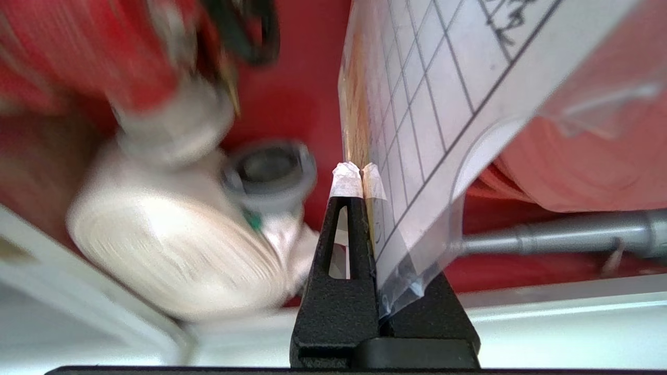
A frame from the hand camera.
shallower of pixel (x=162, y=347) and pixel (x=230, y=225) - Pixel (x=230, y=225).
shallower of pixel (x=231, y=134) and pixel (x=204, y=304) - Pixel (x=231, y=134).
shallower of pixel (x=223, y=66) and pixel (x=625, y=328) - Pixel (x=223, y=66).
